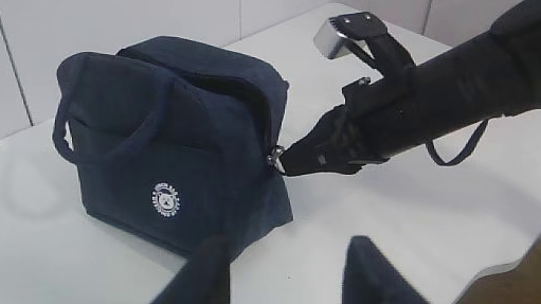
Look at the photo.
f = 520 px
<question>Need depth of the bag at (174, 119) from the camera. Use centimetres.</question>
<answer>43.8 cm.</answer>
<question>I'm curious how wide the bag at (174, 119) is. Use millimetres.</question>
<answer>206 mm.</answer>
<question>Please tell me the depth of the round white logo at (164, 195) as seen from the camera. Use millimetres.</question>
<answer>474 mm.</answer>
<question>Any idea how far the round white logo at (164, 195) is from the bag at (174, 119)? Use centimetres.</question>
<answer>7.9 cm.</answer>
